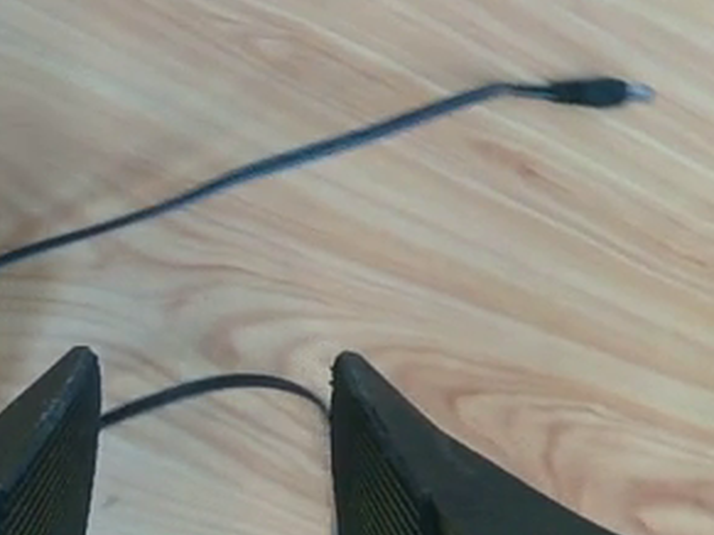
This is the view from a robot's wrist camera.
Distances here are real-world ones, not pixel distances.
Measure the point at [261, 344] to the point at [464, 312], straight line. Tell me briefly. Estimated: 6 cm.
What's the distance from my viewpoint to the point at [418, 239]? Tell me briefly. 25 cm from the camera.
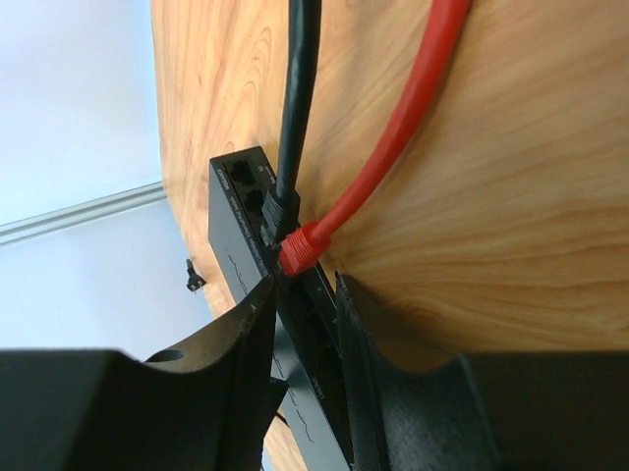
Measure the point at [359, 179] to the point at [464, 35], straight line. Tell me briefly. Estimated: 4 cm.
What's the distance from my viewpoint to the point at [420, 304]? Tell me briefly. 11 cm from the camera.
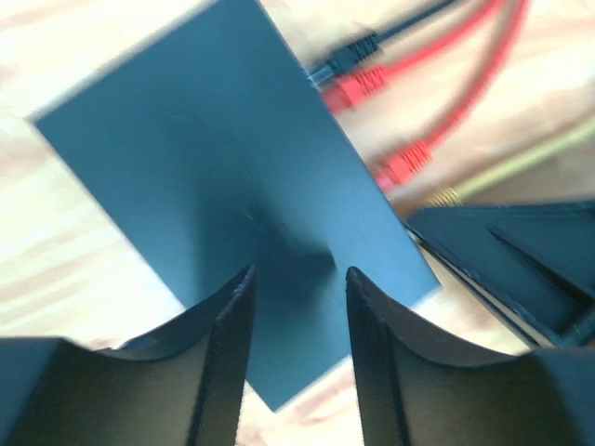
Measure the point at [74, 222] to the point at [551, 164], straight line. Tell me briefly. Estimated: 25 cm.
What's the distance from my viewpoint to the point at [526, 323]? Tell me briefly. 14 cm from the camera.
